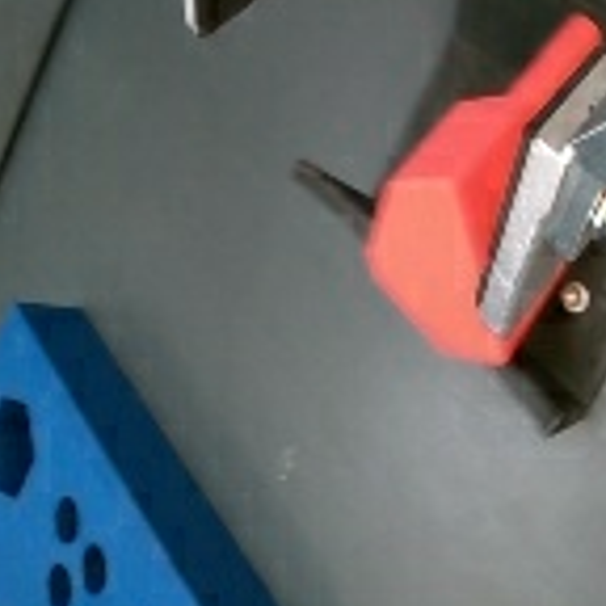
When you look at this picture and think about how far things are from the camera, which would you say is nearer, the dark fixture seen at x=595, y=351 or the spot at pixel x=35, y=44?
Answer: The dark fixture seen at x=595, y=351 is nearer.
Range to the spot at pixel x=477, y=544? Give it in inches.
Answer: That's 11.4 inches.
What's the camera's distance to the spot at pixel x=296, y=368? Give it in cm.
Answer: Approximately 33.9 centimeters.
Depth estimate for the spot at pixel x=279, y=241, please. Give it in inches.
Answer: The depth is 13.7 inches.
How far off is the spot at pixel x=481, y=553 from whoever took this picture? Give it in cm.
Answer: It's about 28.9 centimeters away.
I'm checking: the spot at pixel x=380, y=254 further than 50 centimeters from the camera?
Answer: No.
